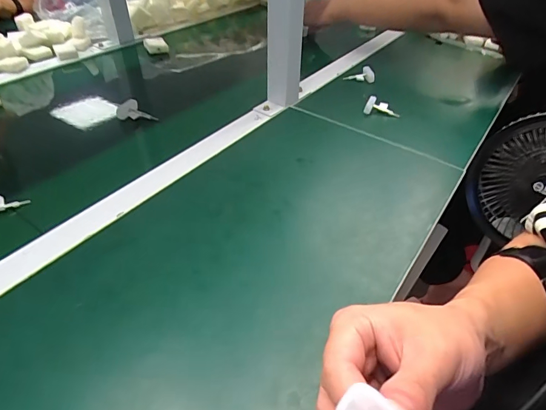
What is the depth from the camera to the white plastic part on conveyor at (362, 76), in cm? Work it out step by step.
Opposite edges: (343, 77), (374, 82)
True size parallel to the image plane ≈ 6.0 cm
Apparent size = sqrt((374 - 343)^2 + (82 - 77)^2) = 31 px
Focal length ≈ 390 px
Distance from the camera = focal length * true size / apparent size = 390 * 6.0 / 31 = 75.5 cm
